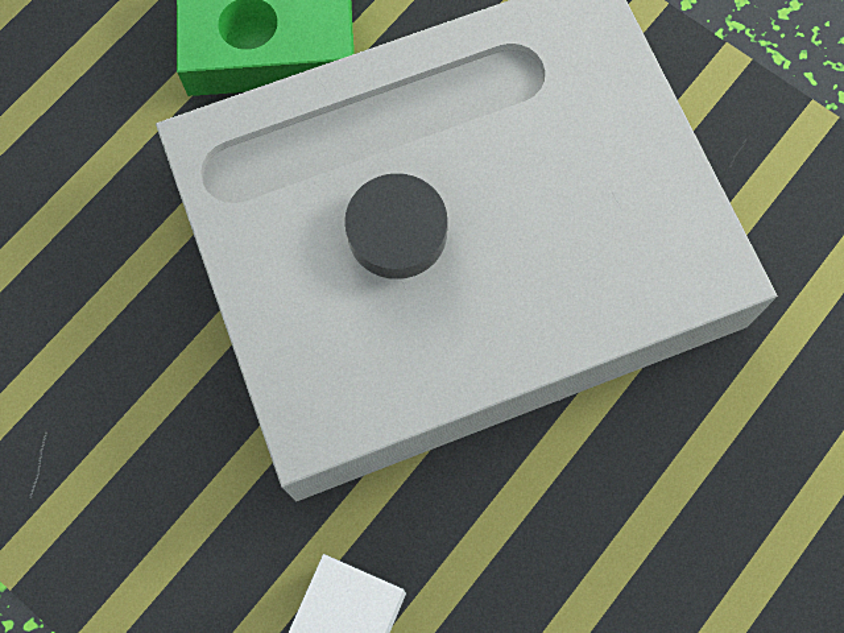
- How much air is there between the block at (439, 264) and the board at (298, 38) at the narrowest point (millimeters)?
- Around 8 millimetres.
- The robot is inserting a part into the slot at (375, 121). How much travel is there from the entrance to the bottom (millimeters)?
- Around 4 millimetres.
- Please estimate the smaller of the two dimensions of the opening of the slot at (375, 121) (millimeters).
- Around 22 millimetres.
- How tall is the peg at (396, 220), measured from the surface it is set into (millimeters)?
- Around 10 millimetres.
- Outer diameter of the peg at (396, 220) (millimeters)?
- Around 32 millimetres.
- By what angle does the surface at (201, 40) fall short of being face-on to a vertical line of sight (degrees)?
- Around 0°.
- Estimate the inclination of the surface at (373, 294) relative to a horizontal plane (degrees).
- Around 0°.
